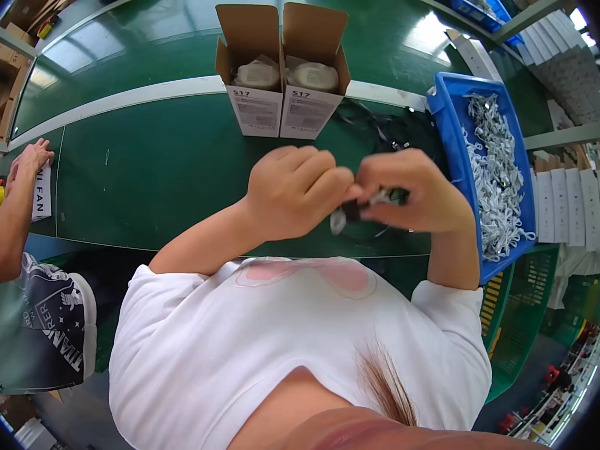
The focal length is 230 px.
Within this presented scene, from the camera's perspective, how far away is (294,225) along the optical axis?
8.03 inches

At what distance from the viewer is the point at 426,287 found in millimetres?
311

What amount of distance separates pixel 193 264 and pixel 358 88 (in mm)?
412

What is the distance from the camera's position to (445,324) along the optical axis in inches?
8.84

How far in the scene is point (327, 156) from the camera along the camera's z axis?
18.5 centimetres

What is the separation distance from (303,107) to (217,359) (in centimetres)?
28.2

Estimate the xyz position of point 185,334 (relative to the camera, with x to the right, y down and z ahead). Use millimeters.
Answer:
(-105, 103, 179)

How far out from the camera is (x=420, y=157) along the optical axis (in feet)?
0.600

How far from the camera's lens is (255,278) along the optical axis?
0.245 meters

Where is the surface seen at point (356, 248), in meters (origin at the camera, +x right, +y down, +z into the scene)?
(0.101, 0.042, 0.405)

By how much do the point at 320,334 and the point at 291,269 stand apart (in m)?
0.088

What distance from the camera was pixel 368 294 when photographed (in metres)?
0.236

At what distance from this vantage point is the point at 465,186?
1.152 ft

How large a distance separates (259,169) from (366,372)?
0.207 meters

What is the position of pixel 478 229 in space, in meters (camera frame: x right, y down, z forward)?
(0.336, 0.012, 0.340)

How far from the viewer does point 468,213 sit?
0.671ft

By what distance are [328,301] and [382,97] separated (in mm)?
381

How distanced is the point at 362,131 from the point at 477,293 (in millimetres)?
339
